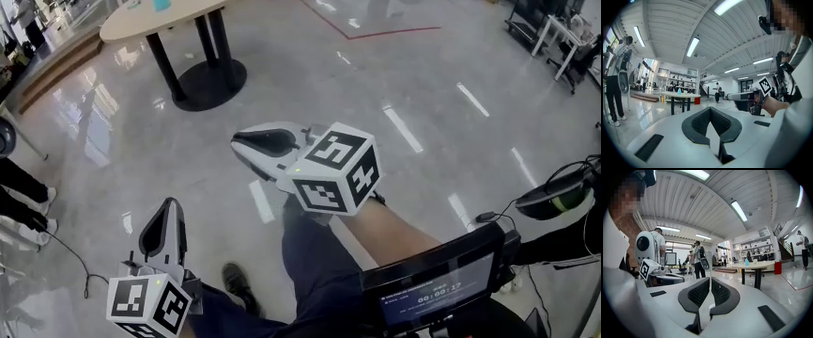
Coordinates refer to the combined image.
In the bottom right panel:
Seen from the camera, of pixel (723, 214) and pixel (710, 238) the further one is pixel (710, 238).
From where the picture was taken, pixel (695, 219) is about 2.07 m away.
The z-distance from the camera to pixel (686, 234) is 3.35 m.
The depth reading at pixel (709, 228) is 2.87 m.
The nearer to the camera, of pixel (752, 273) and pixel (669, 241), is pixel (752, 273).
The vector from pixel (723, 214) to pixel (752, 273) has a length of 3.38 m.
